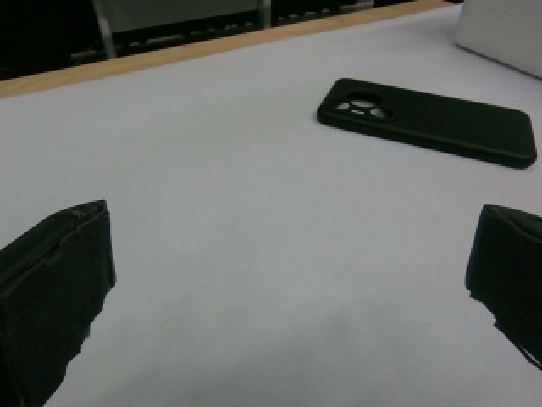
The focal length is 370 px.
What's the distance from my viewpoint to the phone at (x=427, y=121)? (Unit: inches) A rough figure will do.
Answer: around 12 in
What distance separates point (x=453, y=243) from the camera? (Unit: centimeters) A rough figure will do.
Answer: around 22 cm
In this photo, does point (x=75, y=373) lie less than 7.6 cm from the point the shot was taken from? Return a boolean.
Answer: false
